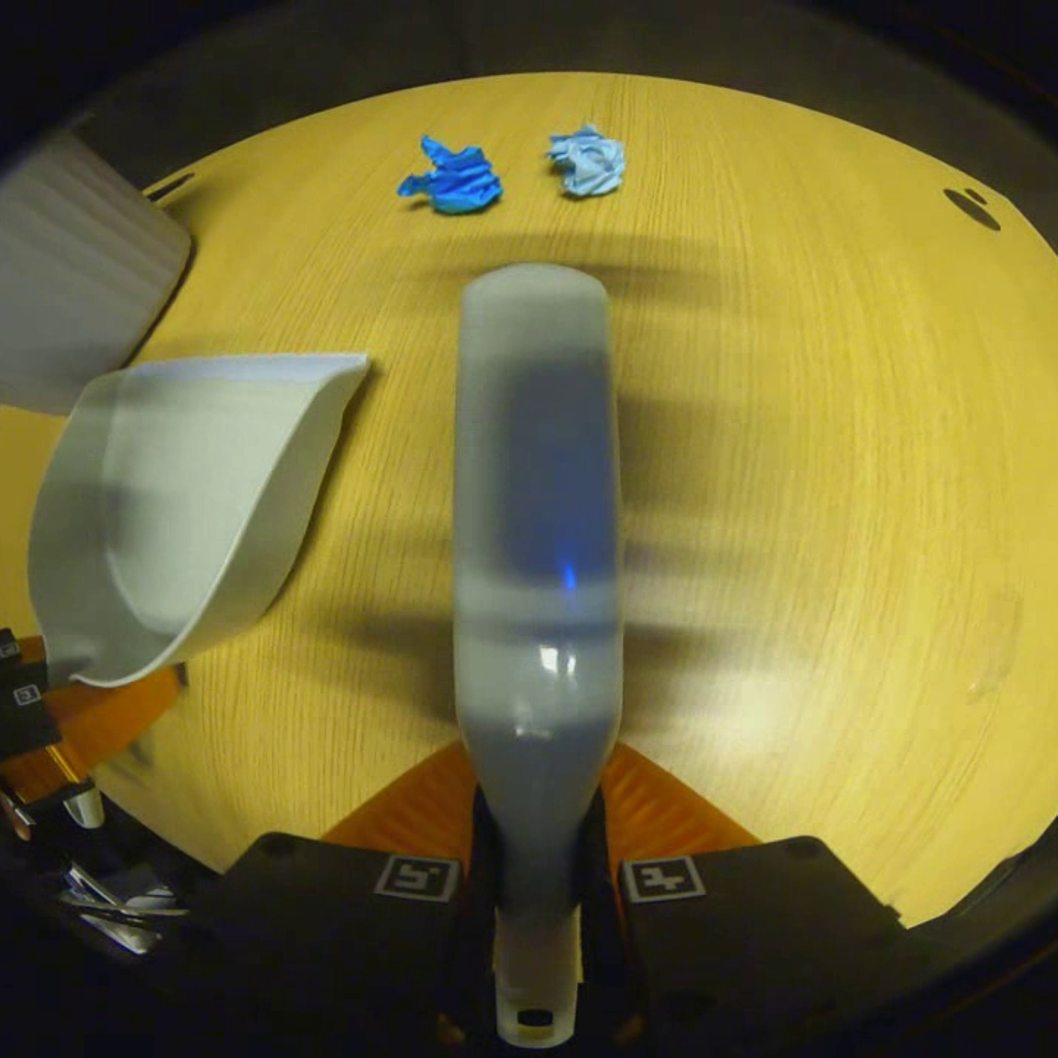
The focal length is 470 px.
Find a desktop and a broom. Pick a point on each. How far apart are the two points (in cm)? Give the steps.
Desktop: pixel (883, 485), depth ≈ 14.7 cm
Broom: pixel (535, 500), depth ≈ 9.2 cm
Offset in the image plane ≈ 13.9 cm
Depth offset = 14.7 - 9.2 = 5.5 cm
Distance = √(offset in the image plane² + depth offset²) = √(13.9² + 5.5²) = 14.9 cm
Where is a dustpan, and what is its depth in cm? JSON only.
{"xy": [178, 515], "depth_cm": 18.5}
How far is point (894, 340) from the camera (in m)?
0.149
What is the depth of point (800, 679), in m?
0.146
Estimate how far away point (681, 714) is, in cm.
15.1
